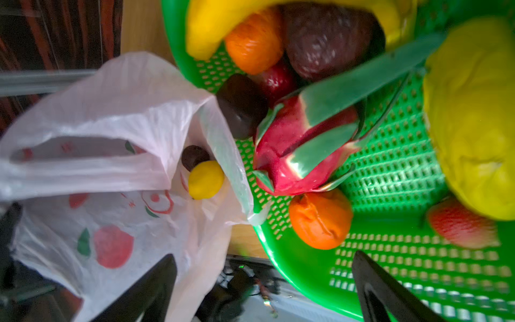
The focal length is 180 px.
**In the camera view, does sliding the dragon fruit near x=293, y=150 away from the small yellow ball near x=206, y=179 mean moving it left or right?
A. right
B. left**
A.

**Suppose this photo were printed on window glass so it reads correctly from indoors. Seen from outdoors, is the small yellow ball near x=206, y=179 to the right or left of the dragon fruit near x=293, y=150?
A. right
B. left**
A.

